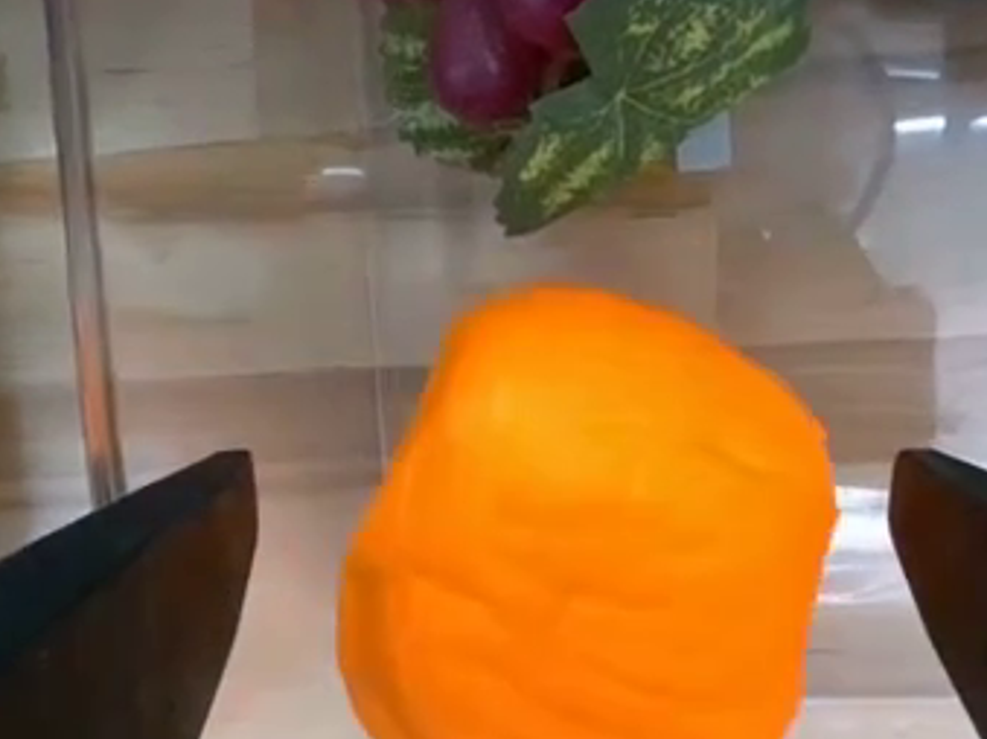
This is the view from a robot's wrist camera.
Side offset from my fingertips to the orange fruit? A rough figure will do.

1 millimetre to the right

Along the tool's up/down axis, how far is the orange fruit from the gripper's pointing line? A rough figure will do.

6 millimetres down

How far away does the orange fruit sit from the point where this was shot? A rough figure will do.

106 millimetres

